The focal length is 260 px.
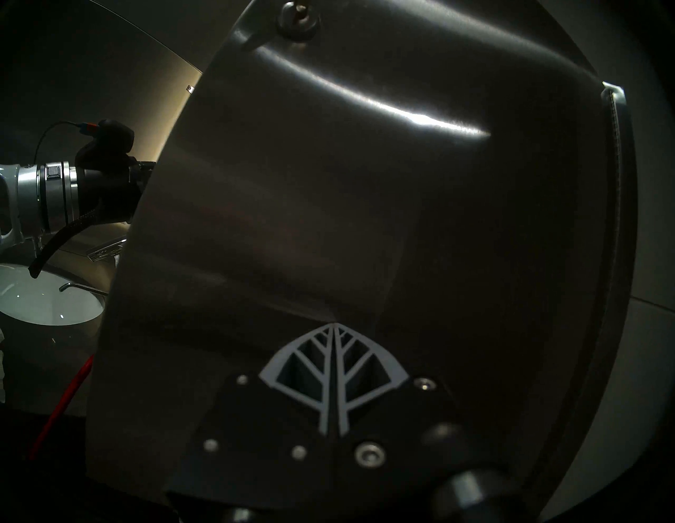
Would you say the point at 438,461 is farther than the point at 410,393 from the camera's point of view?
No

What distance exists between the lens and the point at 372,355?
0.095 metres

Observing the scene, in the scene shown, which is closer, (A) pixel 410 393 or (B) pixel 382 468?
(B) pixel 382 468

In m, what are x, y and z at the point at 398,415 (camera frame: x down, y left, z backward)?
(0.041, -0.017, -0.063)

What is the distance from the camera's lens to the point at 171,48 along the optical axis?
0.849 meters

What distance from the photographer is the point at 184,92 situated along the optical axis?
963 mm

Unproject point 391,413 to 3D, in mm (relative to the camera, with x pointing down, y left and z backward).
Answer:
(41, -15, -64)

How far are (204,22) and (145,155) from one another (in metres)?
0.641

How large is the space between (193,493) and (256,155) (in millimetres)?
150

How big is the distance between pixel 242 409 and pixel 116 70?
1295mm

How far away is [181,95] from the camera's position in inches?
37.72

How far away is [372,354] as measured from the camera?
0.314 ft

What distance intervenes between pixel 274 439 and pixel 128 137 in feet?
1.073

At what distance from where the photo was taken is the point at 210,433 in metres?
0.058

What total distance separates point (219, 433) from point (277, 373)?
0.093 ft

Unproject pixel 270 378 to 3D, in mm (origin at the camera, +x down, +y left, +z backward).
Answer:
(39, 20, -82)

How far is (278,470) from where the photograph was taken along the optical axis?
0.049m

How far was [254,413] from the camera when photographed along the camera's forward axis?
0.213ft

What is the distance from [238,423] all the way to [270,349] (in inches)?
3.09

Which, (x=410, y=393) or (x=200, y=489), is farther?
(x=410, y=393)

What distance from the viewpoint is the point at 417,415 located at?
63mm
